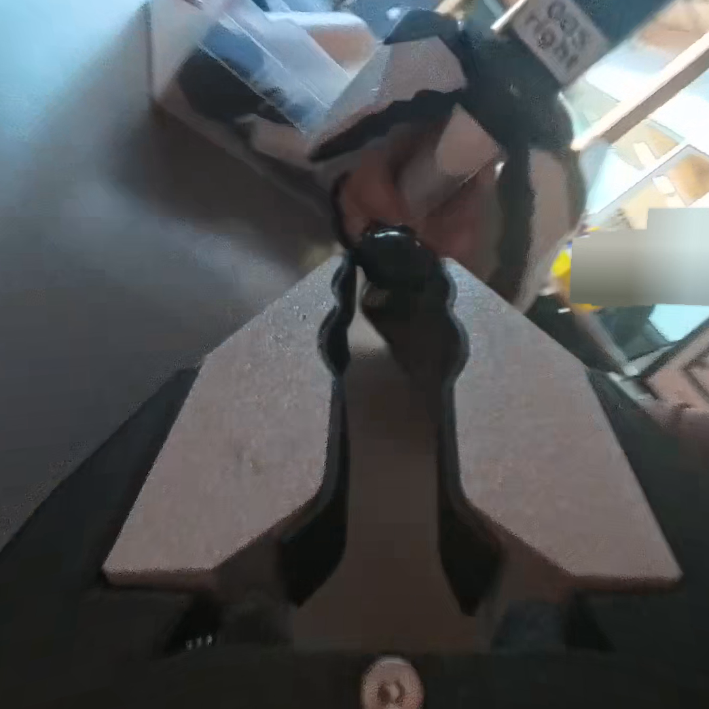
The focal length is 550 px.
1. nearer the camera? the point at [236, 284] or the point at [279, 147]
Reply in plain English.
Looking at the point at [236, 284] and the point at [279, 147], the camera sits closer to the point at [236, 284].
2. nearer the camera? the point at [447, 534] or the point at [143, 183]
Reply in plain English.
Looking at the point at [447, 534] and the point at [143, 183], the camera sits closer to the point at [447, 534].
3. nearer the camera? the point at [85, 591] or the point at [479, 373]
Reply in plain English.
Looking at the point at [85, 591] and the point at [479, 373], the camera sits closer to the point at [85, 591].
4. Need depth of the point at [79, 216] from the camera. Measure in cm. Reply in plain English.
From the lens, the point at [79, 216] is about 24.3cm away.
